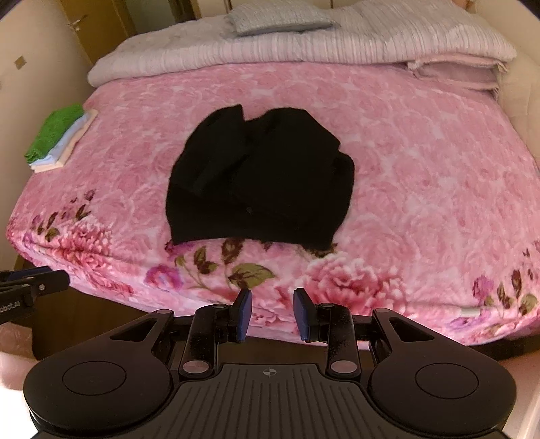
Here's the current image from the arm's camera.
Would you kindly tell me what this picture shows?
A black gripper is in front of a bed where a dark piece of clothing lies on floral bedding, with a small folded stack at the left edge and a pale pillow at the far end.
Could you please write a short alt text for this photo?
A black garment lies spread on a bed with a pink floral cover, seen from above a robot gripper.
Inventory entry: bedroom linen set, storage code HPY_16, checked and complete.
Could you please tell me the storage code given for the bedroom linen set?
HPY_16
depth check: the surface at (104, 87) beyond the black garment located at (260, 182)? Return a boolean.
True
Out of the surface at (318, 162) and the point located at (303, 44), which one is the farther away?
The point located at (303, 44).
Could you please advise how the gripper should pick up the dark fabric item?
Pinch an edge and lift gently.
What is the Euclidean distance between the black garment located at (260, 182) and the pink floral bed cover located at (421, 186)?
Around 37 cm.
